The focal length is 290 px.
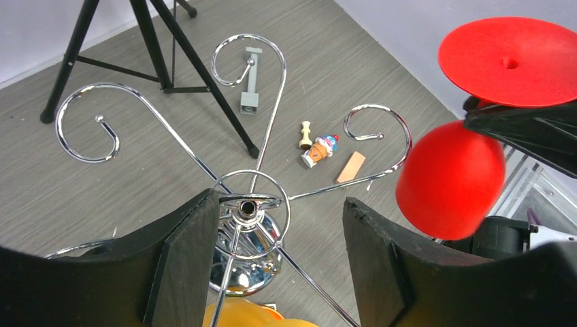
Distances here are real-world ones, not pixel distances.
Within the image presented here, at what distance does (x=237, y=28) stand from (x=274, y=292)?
1.748 ft

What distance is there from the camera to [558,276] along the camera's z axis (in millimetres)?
37

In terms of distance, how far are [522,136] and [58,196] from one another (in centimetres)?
58.6

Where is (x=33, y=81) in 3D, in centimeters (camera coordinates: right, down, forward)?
(-45.2, -14.6, 51.5)

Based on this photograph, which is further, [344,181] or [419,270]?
[344,181]

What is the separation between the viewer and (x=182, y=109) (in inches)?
21.55

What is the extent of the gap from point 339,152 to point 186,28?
407 millimetres

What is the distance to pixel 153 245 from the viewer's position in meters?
0.079

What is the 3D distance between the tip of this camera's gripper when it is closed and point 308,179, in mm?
397

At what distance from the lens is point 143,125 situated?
524 millimetres

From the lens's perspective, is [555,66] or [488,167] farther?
[488,167]

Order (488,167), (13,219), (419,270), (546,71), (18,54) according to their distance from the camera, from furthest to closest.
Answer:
(18,54)
(13,219)
(488,167)
(546,71)
(419,270)

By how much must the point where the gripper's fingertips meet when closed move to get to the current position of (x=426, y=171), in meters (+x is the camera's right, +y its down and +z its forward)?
(0.113, -0.013, 0.083)

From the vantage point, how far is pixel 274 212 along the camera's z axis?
1.675ft

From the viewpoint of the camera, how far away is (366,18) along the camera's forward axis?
70.8cm

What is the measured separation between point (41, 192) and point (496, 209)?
816 mm

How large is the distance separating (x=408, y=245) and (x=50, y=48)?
68.6cm

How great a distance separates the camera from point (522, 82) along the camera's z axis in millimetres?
152

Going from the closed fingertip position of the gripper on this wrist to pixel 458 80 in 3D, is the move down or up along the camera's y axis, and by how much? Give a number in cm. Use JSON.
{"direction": "up", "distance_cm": 6.3}

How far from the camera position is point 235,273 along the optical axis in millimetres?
447

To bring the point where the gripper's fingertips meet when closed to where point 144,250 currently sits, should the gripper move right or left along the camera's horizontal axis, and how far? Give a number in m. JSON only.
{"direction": "left", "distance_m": 0.033}

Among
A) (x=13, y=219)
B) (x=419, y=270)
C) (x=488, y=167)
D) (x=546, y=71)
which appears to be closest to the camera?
(x=419, y=270)

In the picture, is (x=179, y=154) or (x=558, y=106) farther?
(x=179, y=154)

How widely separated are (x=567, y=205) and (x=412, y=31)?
0.501 metres

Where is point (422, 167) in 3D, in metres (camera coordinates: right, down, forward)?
(0.107, 0.003, 0.235)

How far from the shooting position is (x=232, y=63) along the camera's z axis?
0.601 metres

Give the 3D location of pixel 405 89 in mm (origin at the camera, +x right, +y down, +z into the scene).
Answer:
(263, -167, 659)
